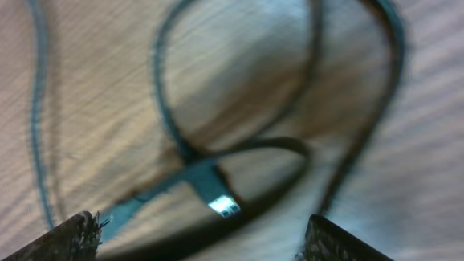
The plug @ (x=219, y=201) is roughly 0.017 m across.
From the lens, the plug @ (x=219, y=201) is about 0.142 m away.
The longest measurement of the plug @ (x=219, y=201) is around 0.034 m.
